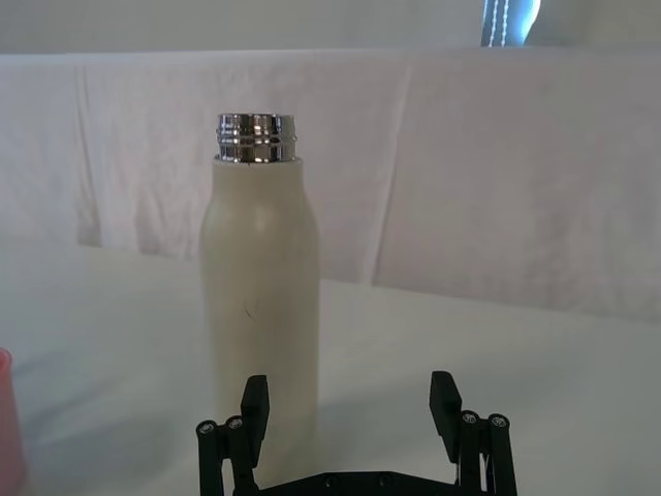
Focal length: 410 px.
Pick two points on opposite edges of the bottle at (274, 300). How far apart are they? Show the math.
Real size ≈ 6.2 cm
Opposite edges: (205, 300), (318, 300)
Apparent size = 318 - 205 = 113 px
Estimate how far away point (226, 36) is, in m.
0.806
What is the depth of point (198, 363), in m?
0.383
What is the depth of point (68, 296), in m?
0.515
